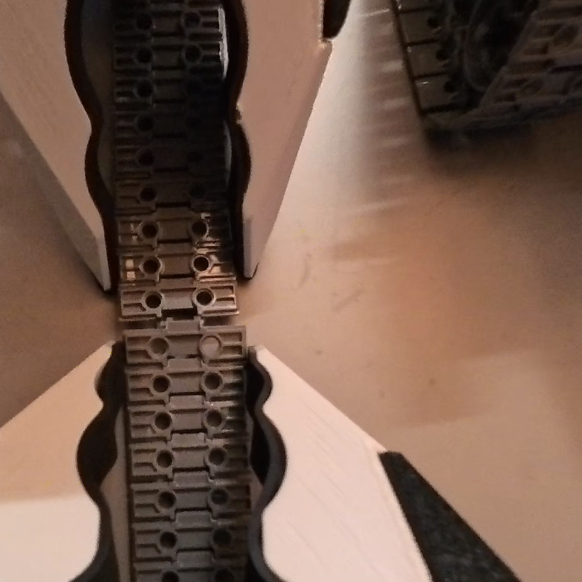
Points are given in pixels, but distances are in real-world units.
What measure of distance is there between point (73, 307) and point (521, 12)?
15.9 centimetres

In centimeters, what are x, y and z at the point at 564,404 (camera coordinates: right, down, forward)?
(8.6, 4.0, 17.7)

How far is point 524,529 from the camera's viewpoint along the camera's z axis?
0.528 feet

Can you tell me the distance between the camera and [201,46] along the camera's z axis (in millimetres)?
183

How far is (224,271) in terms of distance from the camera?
0.16m

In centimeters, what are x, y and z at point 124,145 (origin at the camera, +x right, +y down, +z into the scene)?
(-5.7, -4.6, 16.5)

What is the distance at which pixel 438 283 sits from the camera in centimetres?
18.1

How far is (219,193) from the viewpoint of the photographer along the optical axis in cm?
16.8

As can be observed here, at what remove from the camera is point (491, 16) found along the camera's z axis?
18.7 cm

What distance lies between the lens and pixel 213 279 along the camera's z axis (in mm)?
159

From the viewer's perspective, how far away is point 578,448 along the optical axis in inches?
6.81

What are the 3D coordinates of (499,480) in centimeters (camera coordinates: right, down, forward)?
(6.5, 6.3, 16.4)

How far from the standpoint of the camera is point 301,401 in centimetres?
10.7
